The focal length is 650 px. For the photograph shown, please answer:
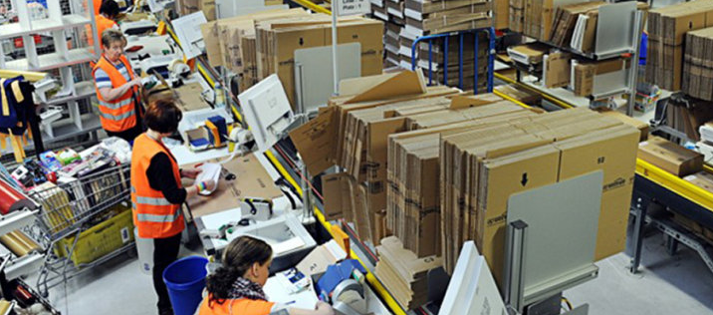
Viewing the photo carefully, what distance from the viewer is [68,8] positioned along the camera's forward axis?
8551 millimetres

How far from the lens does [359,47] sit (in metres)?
4.91

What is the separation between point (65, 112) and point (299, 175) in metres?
4.55

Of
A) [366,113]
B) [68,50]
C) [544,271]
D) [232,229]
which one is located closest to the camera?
[544,271]

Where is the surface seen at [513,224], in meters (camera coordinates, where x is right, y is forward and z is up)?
(0.56, 2.32, -0.24)

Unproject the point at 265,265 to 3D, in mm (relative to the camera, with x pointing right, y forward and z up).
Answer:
(-427, 3131, -508)

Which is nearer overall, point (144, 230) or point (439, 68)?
point (144, 230)

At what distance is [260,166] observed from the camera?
5449 millimetres

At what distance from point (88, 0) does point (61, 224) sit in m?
3.66

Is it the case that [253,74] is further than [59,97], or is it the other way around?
[59,97]

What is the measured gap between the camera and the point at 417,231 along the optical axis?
2.71 metres

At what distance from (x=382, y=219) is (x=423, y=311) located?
51cm

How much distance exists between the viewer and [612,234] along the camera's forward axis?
2700mm

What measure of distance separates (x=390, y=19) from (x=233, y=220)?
416cm

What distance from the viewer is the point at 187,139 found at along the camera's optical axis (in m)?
5.99

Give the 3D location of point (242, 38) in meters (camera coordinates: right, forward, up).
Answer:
(-0.92, 5.32, 0.96)

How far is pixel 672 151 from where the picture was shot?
5.30m

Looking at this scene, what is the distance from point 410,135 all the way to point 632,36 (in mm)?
4765

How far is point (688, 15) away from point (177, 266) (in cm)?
435

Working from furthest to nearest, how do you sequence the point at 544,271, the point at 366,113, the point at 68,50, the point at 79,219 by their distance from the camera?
1. the point at 68,50
2. the point at 79,219
3. the point at 366,113
4. the point at 544,271

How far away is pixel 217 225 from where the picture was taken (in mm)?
4548

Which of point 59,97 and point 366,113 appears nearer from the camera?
point 366,113

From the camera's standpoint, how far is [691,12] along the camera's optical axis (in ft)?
16.9
